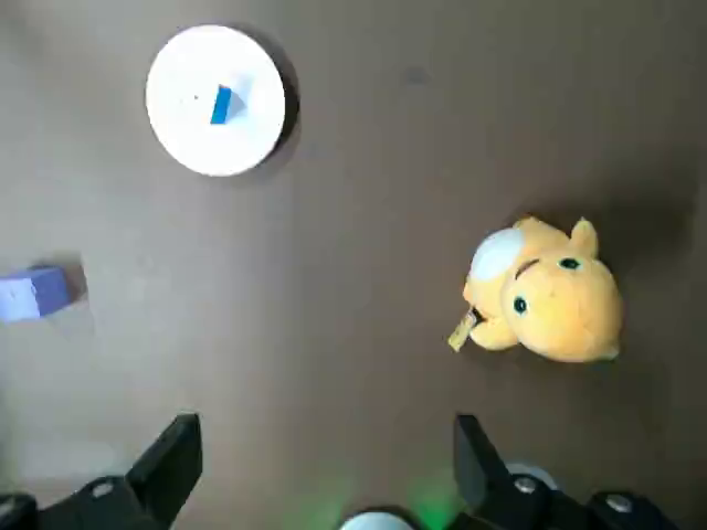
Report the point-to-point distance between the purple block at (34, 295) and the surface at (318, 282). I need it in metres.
0.391

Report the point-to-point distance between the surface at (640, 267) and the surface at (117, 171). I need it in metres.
0.746

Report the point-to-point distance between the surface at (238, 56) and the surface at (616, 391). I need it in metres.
0.716

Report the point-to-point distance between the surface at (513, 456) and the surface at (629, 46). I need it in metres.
0.600

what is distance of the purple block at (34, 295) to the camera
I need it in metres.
0.584

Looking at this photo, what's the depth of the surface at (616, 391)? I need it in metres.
0.638

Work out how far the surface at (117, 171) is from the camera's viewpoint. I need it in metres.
0.599

